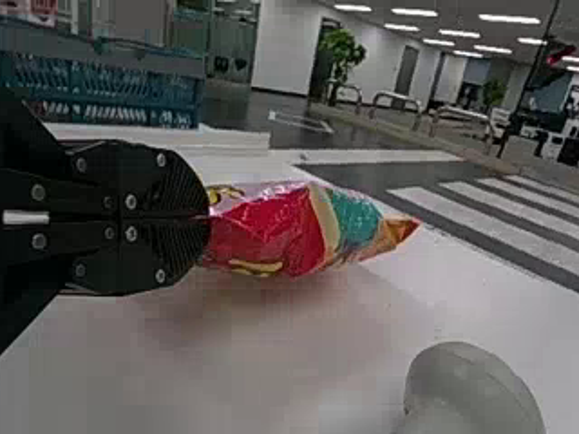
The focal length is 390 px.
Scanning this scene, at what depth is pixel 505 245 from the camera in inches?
106.24

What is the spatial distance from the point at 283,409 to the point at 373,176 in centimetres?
385.0

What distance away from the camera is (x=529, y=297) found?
1.267ft

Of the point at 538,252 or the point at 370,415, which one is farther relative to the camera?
the point at 538,252

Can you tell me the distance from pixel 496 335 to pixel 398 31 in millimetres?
11011

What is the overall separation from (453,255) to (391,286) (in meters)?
0.136

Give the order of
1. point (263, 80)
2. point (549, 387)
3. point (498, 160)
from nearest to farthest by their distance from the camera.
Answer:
1. point (549, 387)
2. point (498, 160)
3. point (263, 80)

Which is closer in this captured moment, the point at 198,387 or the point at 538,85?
the point at 198,387

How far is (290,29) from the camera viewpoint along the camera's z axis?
1012.5cm

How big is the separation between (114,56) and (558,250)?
317.7cm

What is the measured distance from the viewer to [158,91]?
2.325ft

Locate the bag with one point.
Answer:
(292, 226)

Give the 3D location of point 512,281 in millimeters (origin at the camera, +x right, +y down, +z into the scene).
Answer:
(251, 73, 417)

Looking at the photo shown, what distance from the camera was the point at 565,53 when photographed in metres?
5.070

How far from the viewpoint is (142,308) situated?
0.295 m

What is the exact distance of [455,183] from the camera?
4292mm

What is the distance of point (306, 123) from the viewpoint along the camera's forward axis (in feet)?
21.735

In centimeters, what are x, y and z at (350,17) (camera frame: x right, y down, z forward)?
(151.7, -498.6, 962.0)
